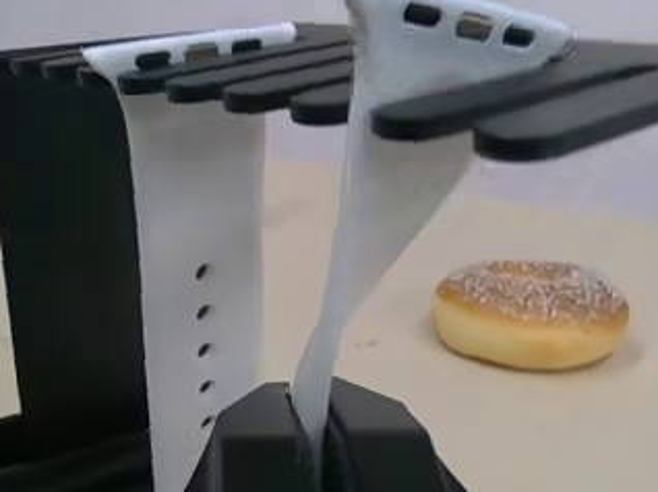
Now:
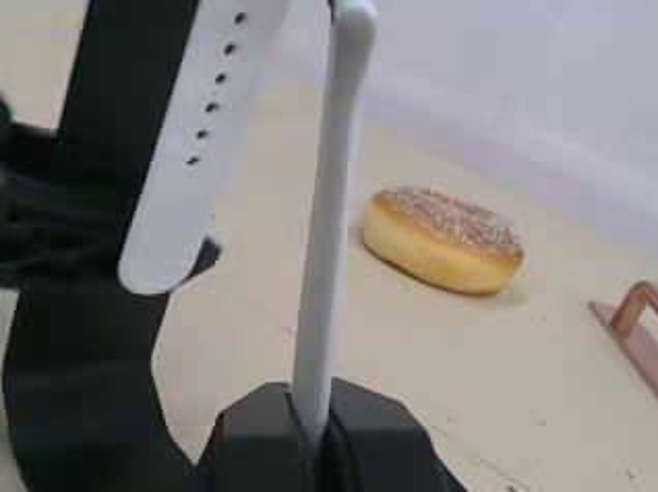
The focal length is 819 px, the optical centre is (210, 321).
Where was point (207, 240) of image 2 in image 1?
out of view
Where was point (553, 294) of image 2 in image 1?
out of view
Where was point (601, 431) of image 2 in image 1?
out of view
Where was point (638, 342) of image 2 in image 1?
out of view
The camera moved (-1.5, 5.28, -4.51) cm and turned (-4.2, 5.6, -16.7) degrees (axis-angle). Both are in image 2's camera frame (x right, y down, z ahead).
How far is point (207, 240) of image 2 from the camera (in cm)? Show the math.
Match in image 1: out of view, so can't triangulate
Depth by eye ≈ 22.5 cm
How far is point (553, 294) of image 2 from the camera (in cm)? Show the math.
Match in image 1: out of view, so can't triangulate
Depth by eye ≈ 49.5 cm
